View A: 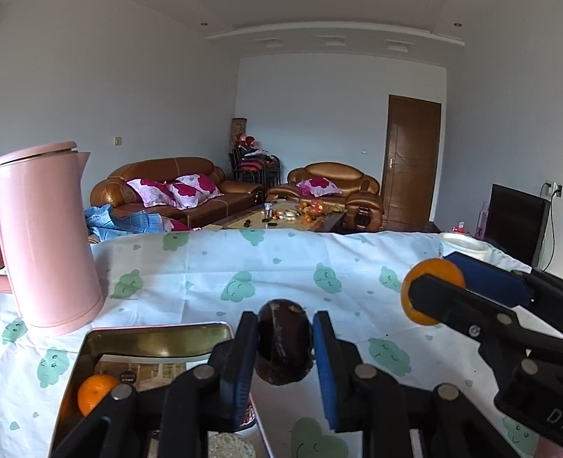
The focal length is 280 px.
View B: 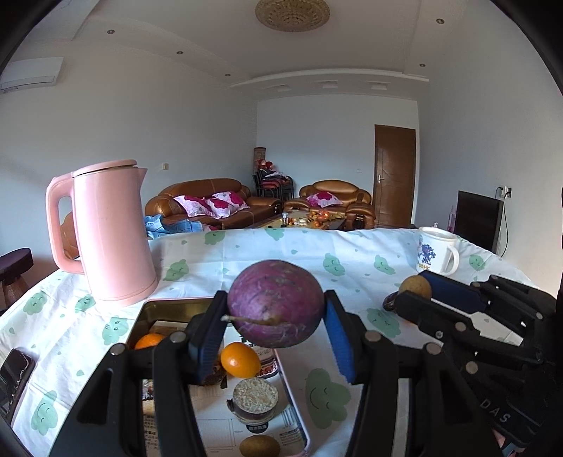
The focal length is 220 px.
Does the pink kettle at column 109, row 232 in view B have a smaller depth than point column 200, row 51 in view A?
yes
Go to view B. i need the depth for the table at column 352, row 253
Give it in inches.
18.1 inches
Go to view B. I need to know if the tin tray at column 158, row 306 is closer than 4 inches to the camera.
no
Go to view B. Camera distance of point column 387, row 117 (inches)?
133.4 inches
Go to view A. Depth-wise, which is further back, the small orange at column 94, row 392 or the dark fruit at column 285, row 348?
the small orange
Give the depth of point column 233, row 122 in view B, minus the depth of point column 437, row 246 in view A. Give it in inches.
125.1 inches
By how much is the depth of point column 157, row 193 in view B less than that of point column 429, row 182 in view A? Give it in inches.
55.3 inches
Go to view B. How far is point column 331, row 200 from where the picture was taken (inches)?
136.2 inches
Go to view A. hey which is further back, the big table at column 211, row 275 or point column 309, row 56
point column 309, row 56
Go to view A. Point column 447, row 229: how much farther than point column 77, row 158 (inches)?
122.1 inches
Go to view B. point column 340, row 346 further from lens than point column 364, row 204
no
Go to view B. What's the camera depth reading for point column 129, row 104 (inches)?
69.4 inches
